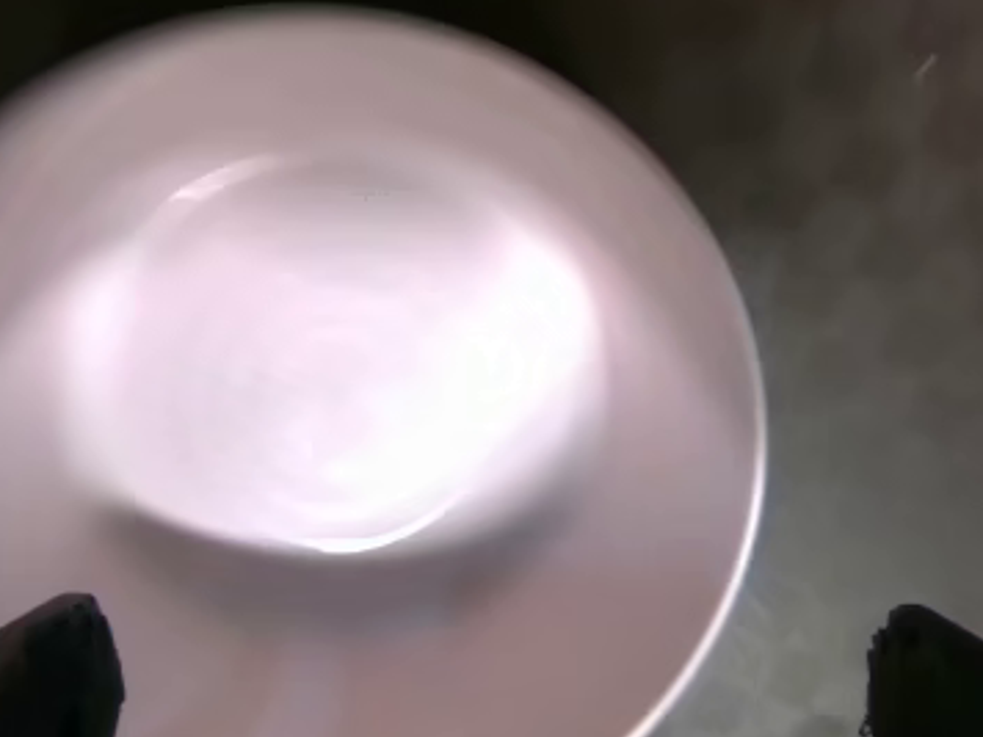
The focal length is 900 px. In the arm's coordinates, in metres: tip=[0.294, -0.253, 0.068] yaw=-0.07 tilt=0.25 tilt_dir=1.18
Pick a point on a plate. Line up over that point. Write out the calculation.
Plate: pixel (302, 387)
Where the gripper would land: (459, 435)
Gap right in the image ~ -0.027 m
Gap up in the image ~ 0.009 m
Image right, in the arm's axes = (cos(yaw), sin(yaw)) = (cos(-0.07), sin(-0.07)) = (0.998, -0.070)
Image up, in the arm's axes = (-sin(yaw), cos(yaw)) = (0.070, 0.998)
Move = gap right * image right + gap up * image up = -0.027 * (0.998, -0.070) + 0.009 * (0.070, 0.998) = (-0.026, 0.011) m
Target = tip + move = (0.294, -0.253) + (-0.026, 0.011) = (0.268, -0.242) m
Length of the move = sqrt((-0.026)**2 + 0.011**2) = 0.028 m
Already lined up (within 0.02 m)? 0.028 >= 0.02, so no
